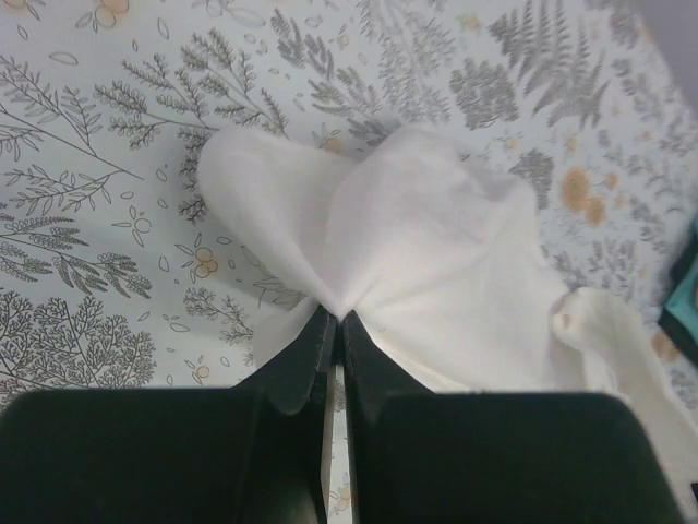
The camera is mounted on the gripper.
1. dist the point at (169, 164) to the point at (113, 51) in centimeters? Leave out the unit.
6.0
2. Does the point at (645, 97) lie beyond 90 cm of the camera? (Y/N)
N.
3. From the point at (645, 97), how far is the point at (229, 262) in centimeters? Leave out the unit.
44.5
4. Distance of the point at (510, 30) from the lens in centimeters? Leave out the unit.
33.4
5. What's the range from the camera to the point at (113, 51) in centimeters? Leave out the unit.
21.5
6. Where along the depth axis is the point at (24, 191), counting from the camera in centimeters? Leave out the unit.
20.7
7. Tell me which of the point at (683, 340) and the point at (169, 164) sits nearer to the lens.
point at (169, 164)
